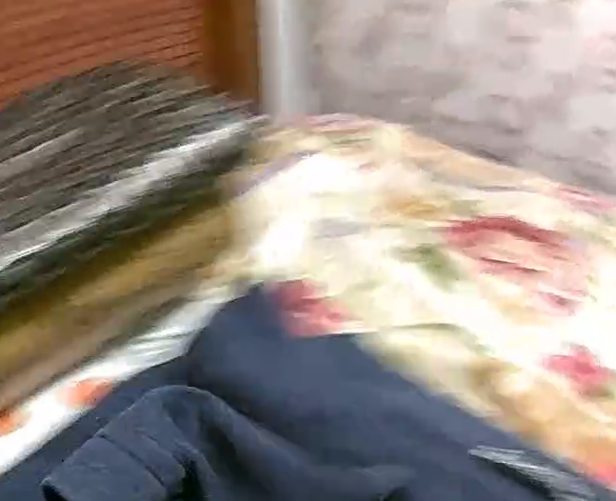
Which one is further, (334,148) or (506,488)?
(334,148)

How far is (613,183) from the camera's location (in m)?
1.63

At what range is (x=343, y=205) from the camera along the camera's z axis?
971 mm

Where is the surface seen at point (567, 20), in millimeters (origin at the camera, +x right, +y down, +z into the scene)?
(768, -705, 1532)

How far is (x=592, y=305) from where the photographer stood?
762mm

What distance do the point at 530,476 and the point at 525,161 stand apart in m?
1.73

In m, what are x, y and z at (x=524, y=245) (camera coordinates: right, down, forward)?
(0.339, -0.022, 0.895)

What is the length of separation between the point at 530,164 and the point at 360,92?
24.05 inches

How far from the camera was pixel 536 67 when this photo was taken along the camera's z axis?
5.383ft

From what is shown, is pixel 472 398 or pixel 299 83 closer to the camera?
pixel 472 398

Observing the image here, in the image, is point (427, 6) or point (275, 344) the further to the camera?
point (427, 6)

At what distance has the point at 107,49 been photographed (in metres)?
0.93

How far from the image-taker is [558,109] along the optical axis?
1.65 metres

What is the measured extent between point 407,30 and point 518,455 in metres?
1.82

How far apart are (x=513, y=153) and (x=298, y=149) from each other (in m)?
0.93

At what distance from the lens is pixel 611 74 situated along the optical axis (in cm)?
152.1

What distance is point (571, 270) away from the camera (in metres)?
0.84
